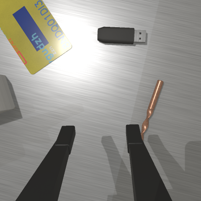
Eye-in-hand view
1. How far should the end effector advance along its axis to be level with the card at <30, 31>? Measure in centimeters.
10.5 cm ahead.
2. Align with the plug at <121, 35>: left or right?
Easy: right.
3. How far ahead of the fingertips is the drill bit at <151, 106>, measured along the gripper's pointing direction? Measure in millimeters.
60 mm forward.
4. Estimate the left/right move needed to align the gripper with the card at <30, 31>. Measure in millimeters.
That's 77 mm to the left.
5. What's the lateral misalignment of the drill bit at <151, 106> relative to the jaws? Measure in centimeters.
Around 4.9 cm to the right.
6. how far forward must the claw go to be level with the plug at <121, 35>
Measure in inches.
About 3.5 in along the axis.
